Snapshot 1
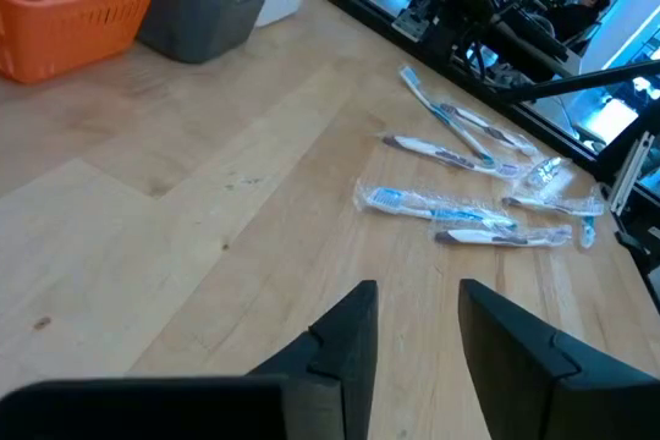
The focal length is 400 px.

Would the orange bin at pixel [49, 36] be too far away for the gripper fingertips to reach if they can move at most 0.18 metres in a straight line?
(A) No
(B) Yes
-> (B)
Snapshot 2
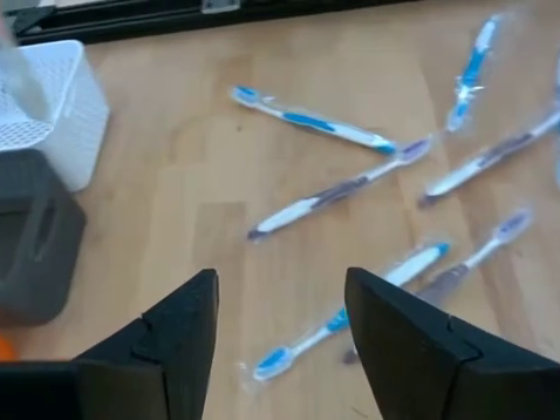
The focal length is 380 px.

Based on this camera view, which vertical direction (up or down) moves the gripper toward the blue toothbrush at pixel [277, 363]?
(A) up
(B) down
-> (B)
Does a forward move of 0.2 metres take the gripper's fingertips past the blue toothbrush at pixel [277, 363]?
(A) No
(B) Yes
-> (B)
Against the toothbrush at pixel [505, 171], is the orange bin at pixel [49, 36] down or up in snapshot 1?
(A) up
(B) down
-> (A)
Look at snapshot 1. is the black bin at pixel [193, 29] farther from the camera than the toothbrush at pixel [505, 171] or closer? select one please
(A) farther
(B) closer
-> (B)
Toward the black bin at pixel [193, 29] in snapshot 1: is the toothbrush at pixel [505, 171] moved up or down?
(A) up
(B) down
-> (A)
